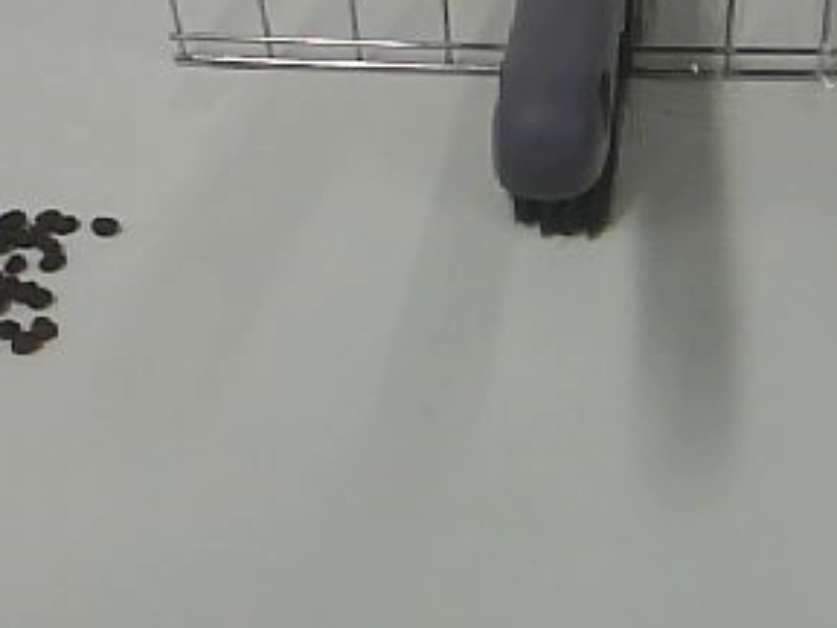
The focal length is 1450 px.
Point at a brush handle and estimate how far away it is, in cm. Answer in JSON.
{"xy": [556, 100], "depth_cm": 34.4}
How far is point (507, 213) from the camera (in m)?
0.526
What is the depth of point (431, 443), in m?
0.457
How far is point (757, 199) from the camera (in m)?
0.523
